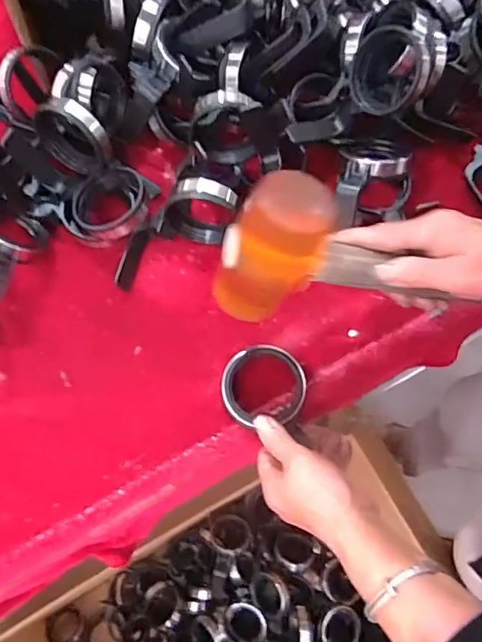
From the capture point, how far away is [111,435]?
1.409 ft

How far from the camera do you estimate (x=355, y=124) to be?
0.49 meters

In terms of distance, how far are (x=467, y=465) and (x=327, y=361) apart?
1.432 ft

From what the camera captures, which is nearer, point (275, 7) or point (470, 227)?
point (470, 227)

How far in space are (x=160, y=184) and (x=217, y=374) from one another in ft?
0.70

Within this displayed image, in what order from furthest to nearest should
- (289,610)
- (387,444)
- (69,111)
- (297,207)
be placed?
(387,444)
(289,610)
(69,111)
(297,207)

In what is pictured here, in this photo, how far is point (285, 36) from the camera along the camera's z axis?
19.01 inches

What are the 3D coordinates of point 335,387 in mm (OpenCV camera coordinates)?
(85, 60, 441)

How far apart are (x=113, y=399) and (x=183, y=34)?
36.1cm

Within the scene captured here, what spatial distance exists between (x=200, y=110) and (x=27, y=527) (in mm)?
392

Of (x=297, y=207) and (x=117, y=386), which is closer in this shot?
(x=297, y=207)

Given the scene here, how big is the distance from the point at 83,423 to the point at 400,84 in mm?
431

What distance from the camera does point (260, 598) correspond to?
835mm

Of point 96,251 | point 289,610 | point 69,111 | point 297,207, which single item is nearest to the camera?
point 297,207

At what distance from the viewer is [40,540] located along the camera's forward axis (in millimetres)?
399

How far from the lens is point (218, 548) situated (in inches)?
34.13

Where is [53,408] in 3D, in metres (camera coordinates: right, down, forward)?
(-0.167, 0.078, 0.437)

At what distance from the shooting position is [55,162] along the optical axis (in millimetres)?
480

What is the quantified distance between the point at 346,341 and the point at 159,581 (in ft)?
2.36

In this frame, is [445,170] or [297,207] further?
[445,170]

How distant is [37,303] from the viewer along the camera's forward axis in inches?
18.62

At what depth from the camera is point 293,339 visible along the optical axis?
0.45 meters

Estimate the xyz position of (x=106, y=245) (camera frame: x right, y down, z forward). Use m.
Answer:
(-0.133, -0.075, 0.486)
